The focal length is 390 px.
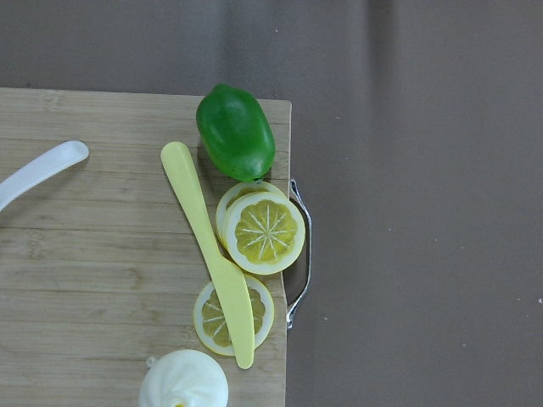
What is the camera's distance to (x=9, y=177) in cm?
27.7

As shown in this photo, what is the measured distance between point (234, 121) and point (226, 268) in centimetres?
10.5

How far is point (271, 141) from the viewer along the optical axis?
272mm

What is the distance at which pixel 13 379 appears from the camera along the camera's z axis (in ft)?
0.92

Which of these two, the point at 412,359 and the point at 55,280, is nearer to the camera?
the point at 55,280

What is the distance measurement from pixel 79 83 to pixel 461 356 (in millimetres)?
380

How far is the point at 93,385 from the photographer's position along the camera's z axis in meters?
0.28

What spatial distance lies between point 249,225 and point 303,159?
0.257ft

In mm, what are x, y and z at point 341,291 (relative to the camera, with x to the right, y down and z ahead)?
(55, 71, 313)

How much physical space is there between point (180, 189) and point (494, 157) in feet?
0.86

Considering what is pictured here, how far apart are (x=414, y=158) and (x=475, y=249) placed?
90mm

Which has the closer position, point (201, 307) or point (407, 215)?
point (201, 307)

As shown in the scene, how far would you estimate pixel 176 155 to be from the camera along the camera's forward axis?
295 mm

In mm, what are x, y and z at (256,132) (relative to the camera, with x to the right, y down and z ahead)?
(-11, -47, 264)

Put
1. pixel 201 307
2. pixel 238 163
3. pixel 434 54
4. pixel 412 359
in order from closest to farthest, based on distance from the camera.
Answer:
1. pixel 238 163
2. pixel 201 307
3. pixel 412 359
4. pixel 434 54

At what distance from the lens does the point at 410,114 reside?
1.096 feet

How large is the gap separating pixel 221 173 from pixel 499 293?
0.804ft

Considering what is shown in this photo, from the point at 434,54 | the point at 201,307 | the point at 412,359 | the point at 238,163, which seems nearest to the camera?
the point at 238,163

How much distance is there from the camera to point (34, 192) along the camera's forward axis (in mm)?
294

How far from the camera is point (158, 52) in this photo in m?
0.33

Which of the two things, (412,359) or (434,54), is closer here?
(412,359)

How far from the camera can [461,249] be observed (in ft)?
1.06

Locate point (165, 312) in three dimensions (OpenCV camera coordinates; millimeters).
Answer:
(-79, 81, 289)
